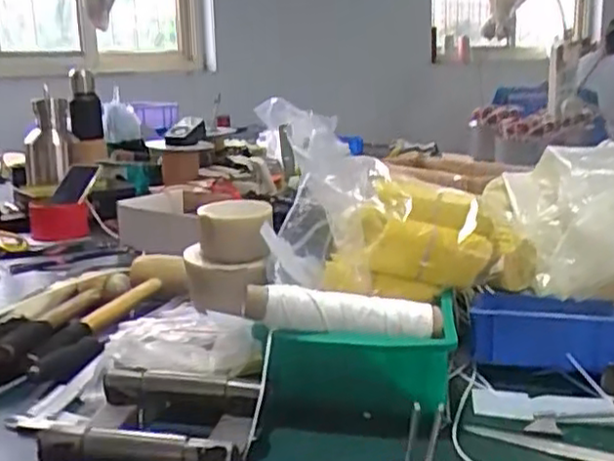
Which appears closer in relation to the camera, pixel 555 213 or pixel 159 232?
pixel 555 213

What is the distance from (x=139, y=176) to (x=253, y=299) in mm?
898

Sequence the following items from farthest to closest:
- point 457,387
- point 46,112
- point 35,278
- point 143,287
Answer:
point 46,112 → point 35,278 → point 143,287 → point 457,387

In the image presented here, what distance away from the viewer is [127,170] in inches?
56.36

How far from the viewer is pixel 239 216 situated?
2.347 feet

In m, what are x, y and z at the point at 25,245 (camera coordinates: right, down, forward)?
(-0.478, 0.026, 1.182)

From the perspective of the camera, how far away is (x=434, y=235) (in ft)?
2.21

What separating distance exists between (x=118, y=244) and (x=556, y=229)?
2.301ft

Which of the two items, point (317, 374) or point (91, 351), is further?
point (91, 351)

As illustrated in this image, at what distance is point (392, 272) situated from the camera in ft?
2.30

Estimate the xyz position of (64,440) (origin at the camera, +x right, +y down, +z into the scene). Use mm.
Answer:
(-174, 151, 500)

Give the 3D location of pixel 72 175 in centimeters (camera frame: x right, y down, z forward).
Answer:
(-42.7, -10.1, 127.1)

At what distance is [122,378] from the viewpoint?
0.58m

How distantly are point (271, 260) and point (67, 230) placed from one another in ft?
2.45

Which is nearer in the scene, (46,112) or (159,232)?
(159,232)

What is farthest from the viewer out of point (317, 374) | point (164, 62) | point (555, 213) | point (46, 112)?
point (164, 62)

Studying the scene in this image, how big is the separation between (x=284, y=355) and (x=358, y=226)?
0.17 metres

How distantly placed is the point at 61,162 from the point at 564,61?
3.416 feet

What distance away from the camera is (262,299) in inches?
23.88

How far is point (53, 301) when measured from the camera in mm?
804

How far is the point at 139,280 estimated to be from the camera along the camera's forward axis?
35.56 inches

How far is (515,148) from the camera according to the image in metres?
1.50

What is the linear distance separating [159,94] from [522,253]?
1.84 m
